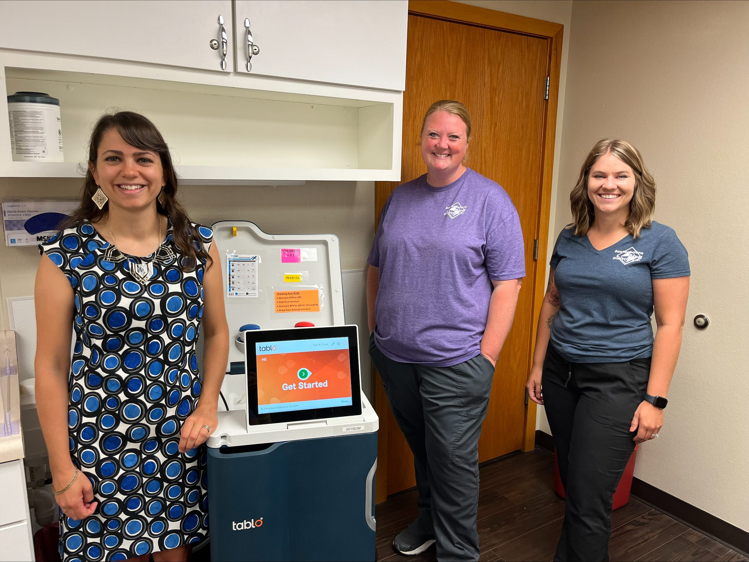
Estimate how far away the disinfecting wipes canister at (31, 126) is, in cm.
134.0
